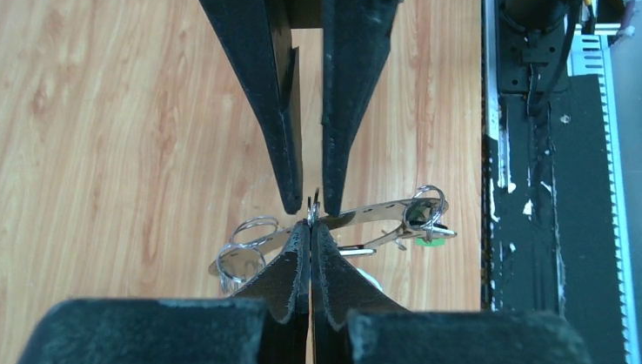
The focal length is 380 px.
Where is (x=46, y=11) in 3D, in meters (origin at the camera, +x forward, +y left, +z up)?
(0.517, 0.385, 0.239)

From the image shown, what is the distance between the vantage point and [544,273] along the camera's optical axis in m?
0.374

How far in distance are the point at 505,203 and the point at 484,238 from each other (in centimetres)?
4.2

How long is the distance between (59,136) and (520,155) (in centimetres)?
55.2

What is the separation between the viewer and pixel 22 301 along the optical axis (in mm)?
426

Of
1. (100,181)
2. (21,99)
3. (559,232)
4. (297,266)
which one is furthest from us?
(21,99)

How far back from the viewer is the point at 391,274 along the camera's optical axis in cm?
39.0

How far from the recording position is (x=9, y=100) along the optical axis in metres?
0.491

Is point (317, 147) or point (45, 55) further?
point (45, 55)

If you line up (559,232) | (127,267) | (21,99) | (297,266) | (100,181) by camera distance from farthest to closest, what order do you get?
(21,99)
(100,181)
(127,267)
(559,232)
(297,266)

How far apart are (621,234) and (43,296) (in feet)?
2.062

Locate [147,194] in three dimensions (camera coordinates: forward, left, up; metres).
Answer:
(0.439, 0.205, -0.015)

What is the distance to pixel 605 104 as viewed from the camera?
15.90 inches

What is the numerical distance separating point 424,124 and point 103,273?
40.4 cm

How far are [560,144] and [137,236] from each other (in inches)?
18.80

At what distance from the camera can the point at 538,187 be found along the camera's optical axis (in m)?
0.393

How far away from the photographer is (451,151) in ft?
1.353

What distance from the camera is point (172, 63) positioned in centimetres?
47.5

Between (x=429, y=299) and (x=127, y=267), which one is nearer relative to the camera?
(x=429, y=299)

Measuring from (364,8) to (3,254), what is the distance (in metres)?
0.542

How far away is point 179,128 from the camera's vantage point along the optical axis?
0.454 metres

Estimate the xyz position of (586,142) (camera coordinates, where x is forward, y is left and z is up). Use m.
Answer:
(0.396, -0.279, 0.041)

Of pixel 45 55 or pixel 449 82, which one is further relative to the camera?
pixel 45 55
